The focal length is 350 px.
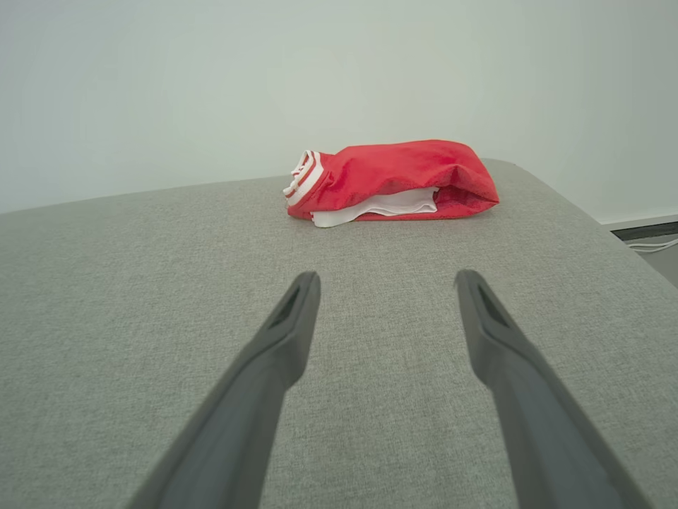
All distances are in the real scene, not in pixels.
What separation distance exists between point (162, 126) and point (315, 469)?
586 millimetres

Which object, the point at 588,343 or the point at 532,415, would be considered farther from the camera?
the point at 588,343

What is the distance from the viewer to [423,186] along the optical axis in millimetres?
310

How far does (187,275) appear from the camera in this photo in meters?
0.30

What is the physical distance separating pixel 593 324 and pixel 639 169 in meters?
0.73

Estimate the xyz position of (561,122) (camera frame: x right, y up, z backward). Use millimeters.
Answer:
(431, 257, -633)

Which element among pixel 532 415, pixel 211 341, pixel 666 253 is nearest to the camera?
pixel 532 415

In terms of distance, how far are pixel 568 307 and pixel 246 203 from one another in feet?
1.07

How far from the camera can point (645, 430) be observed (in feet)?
0.55

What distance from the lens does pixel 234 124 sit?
0.59m

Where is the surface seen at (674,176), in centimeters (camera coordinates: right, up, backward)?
(77.6, 18.1, -71.5)

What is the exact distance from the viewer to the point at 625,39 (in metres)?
0.55

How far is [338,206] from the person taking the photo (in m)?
0.32

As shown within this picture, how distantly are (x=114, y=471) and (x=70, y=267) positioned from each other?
21.2 centimetres

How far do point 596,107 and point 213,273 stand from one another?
2.439 feet

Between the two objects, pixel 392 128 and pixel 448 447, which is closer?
pixel 448 447

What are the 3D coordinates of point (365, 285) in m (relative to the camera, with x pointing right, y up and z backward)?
(0.021, -0.024, -0.269)

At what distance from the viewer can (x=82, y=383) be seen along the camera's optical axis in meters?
0.23

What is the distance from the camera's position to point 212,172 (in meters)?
0.64

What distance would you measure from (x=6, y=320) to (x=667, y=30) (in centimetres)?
98.9

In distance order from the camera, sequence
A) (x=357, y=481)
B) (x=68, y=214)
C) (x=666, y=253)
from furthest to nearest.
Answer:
(x=666, y=253) > (x=68, y=214) > (x=357, y=481)

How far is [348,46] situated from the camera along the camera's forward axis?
540 millimetres
